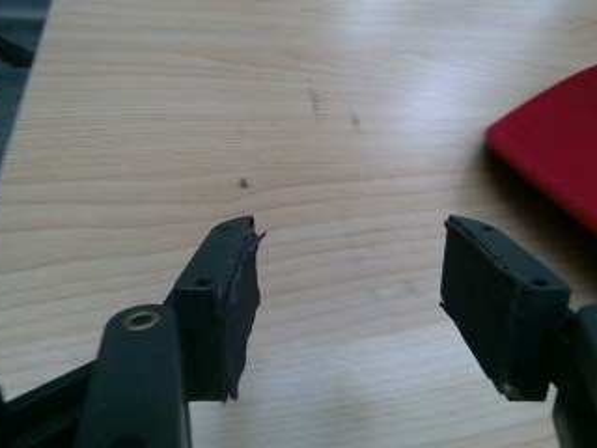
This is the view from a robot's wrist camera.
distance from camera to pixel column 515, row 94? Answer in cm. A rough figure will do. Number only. 26
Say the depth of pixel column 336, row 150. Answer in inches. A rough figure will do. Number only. 8
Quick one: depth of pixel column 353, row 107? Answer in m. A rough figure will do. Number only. 0.23
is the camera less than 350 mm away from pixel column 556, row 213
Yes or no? yes
